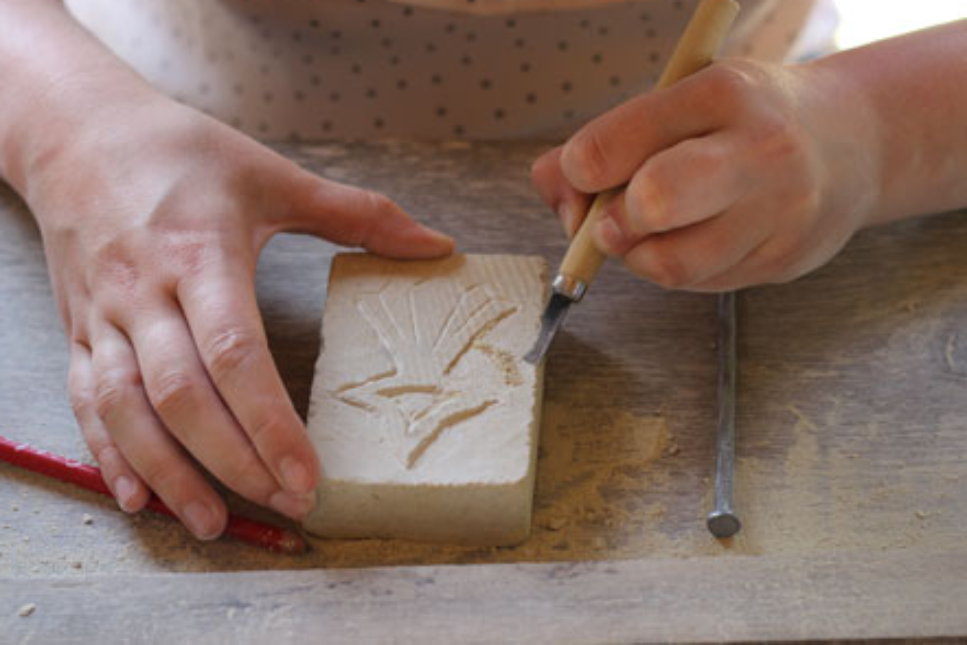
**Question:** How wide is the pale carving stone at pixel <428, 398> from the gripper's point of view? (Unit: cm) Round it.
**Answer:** Width-wise, the pale carving stone at pixel <428, 398> comes in at 8 centimeters.

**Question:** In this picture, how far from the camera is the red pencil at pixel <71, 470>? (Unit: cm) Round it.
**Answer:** In camera coordinates, the red pencil at pixel <71, 470> has a depth of 68 centimeters.

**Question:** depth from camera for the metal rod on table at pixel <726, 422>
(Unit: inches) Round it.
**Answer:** In camera coordinates, the metal rod on table at pixel <726, 422> has a depth of 27 inches.

